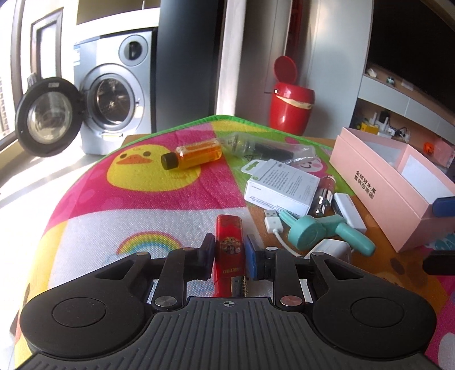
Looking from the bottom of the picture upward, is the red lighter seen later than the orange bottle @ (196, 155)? no
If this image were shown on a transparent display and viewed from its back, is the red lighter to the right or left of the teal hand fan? right
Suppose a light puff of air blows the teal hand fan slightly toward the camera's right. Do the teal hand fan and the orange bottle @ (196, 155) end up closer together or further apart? further apart
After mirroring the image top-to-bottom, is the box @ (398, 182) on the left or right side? right
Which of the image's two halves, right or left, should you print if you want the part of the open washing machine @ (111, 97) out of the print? right
